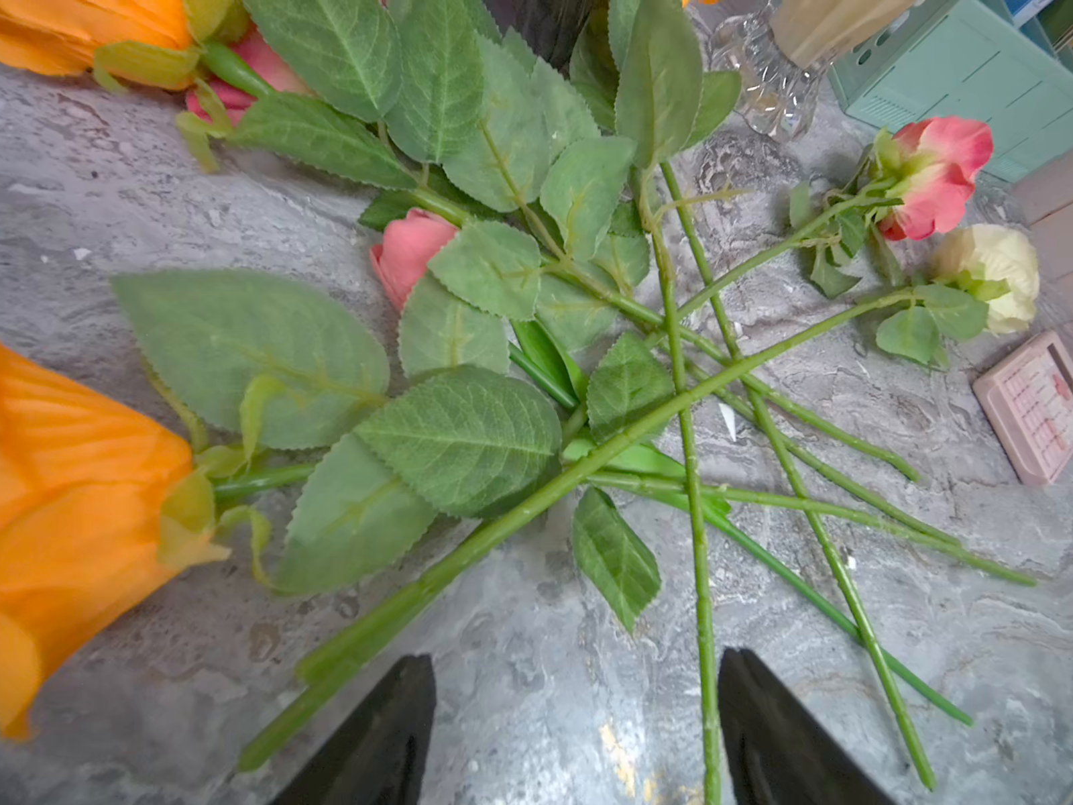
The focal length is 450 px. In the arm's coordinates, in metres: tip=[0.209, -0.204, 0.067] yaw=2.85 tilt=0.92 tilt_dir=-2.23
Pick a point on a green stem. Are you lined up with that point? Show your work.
Green stem: at (665, 258)
Going straight down, the gripper lands at: (500, 643)
Gap right in the picture ≈ 0.049 m
Gap up in the picture ≈ 0.130 m
Picture right, in the arm's axes = (cos(yaw), sin(yaw)) = (cos(2.85), sin(2.85)) = (-0.958, 0.287)
Picture up, in the arm's axes = (-sin(yaw), cos(yaw)) = (-0.287, -0.958)
Move = gap right × picture right + gap up × picture up = 0.049 × (-0.958, 0.287) + 0.130 × (-0.287, -0.958) = (-0.084, -0.110) m
New position = tip + move = (0.209, -0.204) + (-0.084, -0.110) = (0.125, -0.314) m
Distance to move = √((-0.084)² + (-0.110)²) = 0.138 m
Lined up (within 0.02 m)? 0.138 ≥ 0.02, so no
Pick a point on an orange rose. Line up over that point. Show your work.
Orange rose: at (75, 490)
Going straight down, the gripper lands at: (500, 643)
Gap right in the picture ≈ -0.092 m
Gap up in the picture ≈ 0.030 m
Picture right, in the arm's axes = (cos(yaw), sin(yaw)) = (cos(2.85), sin(2.85)) = (-0.958, 0.287)
Picture up, in the arm's axes = (-sin(yaw), cos(yaw)) = (-0.287, -0.958)
Move = gap right × picture right + gap up × picture up = -0.092 × (-0.958, 0.287) + 0.030 × (-0.287, -0.958) = (0.080, -0.055) m
New position = tip + move = (0.209, -0.204) + (0.080, -0.055) = (0.289, -0.259) m
Distance to move = √(0.080² + (-0.055)²) = 0.097 m
Lined up before moving (within 0.02 m)? 0.097 ≥ 0.02, so no
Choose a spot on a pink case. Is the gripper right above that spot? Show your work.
Pink case: at (1037, 400)
Going straight down, the gripper lands at: (500, 643)
Gap right in the picture ≈ 0.398 m
Gap up in the picture ≈ 0.140 m
Picture right, in the arm's axes = (cos(yaw), sin(yaw)) = (cos(2.85), sin(2.85)) = (-0.958, 0.287)
Picture up, in the arm's axes = (-sin(yaw), cos(yaw)) = (-0.287, -0.958)
Move = gap right × picture right + gap up × picture up = 0.398 × (-0.958, 0.287) + 0.140 × (-0.287, -0.958) = (-0.421, -0.020) m
New position = tip + move = (0.209, -0.204) + (-0.421, -0.020) = (-0.212, -0.224) m
Distance to move = √((-0.421)² + (-0.020)²) = 0.421 m
Lined up (within 0.02 m)? 0.421 ≥ 0.02, so no
